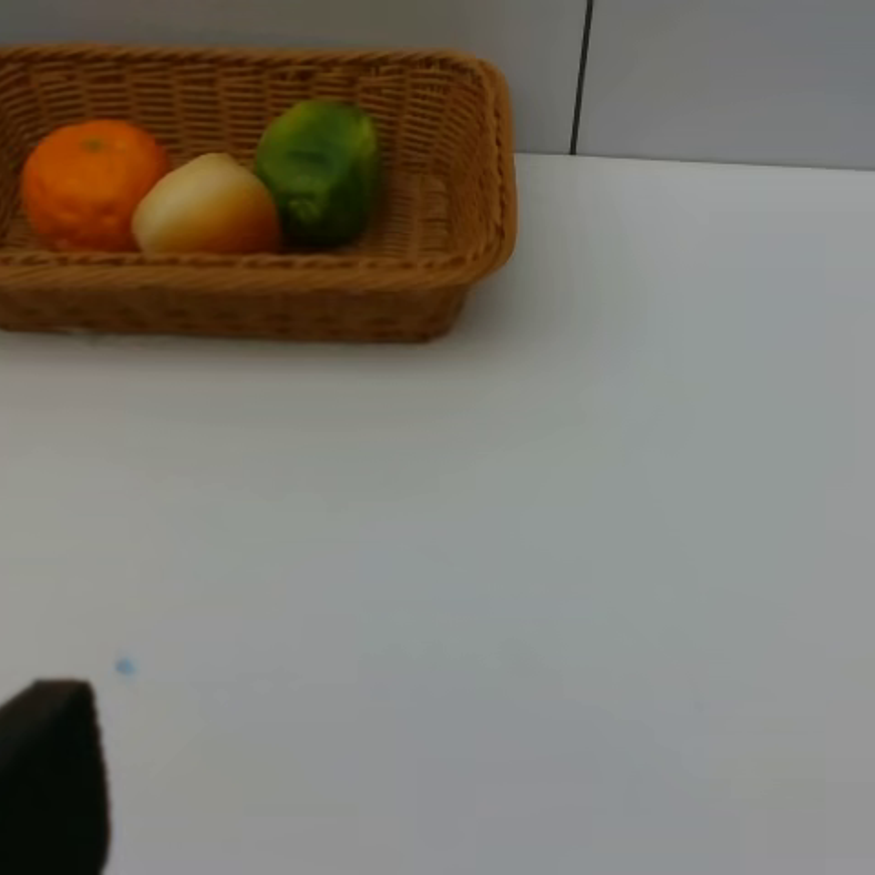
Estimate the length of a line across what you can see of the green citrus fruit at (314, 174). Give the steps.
Physical span ~ 6.5 cm
Edge pixels: (256, 174), (380, 174)
Span in pixels = 380 - 256 = 124 px
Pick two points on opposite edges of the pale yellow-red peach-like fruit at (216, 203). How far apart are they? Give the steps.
Physical span ~ 6.4 cm
Edge pixels: (138, 208), (273, 201)
Span in pixels = sqrt((273 - 138)**2 + (208 - 201)**2) = 135 px
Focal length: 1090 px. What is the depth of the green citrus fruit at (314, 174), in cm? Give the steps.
Depth = focal length * physical span / span in pixels = 1090 * 6.5 / 124 = 57.1 cm
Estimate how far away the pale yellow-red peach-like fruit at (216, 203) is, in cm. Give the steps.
Depth = focal length * physical span / span in pixels = 1090 * 6.4 / 135 = 51.7 cm
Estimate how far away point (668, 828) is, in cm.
38.6
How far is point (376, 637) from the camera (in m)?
0.439
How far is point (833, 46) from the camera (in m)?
0.635
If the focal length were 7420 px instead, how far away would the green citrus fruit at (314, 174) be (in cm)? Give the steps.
Depth = focal length * physical span / span in pixels = 7420 * 6.5 / 124 = 389.0 cm
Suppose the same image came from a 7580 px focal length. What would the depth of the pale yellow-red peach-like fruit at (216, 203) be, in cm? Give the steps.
Depth = focal length * physical span / span in pixels = 7580 * 6.4 / 135 = 359.3 cm
